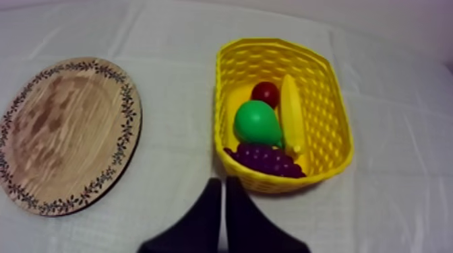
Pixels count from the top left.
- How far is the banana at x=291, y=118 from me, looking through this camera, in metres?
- Roughly 0.392 m from the viewpoint.
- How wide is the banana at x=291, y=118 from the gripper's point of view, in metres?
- Maybe 0.034 m.
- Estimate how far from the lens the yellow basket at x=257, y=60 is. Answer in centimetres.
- It's about 40.9 cm away.
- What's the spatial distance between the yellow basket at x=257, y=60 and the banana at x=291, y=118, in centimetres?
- It's about 10.8 cm.
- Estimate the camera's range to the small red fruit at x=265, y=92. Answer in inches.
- 16.0 in, roughly.
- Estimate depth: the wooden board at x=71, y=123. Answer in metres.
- The wooden board at x=71, y=123 sits about 0.386 m away.
